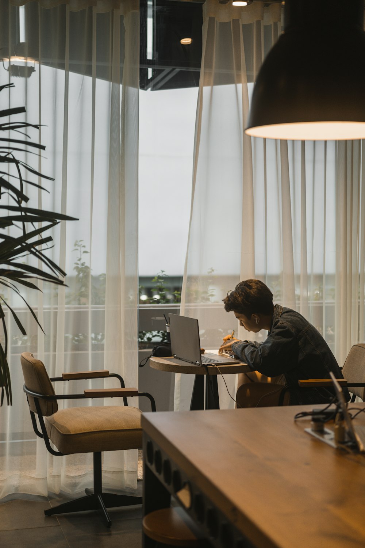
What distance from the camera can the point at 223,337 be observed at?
406 centimetres

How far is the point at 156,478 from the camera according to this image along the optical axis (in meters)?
1.89

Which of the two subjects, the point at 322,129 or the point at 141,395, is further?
the point at 141,395

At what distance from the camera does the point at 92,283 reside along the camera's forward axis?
3.76 m

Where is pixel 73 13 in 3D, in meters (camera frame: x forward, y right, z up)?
(3.73, -0.70, 1.68)

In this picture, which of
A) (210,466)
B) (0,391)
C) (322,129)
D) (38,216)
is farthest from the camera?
(0,391)

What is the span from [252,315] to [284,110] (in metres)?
1.97

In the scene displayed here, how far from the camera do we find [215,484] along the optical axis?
4.09 ft

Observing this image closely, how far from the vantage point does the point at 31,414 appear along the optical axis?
10.7ft

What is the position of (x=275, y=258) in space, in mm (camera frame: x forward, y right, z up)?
(4074, 653, 109)

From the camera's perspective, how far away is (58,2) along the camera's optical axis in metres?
3.67

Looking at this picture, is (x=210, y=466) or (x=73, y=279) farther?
(x=73, y=279)

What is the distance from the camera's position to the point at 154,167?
434 cm

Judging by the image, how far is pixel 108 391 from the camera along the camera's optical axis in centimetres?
314

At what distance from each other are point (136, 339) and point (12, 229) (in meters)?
1.05

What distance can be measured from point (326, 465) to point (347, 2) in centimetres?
126

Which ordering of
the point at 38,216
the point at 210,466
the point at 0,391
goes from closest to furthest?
the point at 210,466
the point at 38,216
the point at 0,391

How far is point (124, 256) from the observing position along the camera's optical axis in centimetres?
379

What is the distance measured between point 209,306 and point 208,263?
30cm

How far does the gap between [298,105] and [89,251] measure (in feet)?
7.74

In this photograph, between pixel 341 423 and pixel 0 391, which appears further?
pixel 0 391

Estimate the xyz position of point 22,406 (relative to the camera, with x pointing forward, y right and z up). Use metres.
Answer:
(3.66, -1.01, -0.83)

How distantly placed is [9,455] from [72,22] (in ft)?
9.11
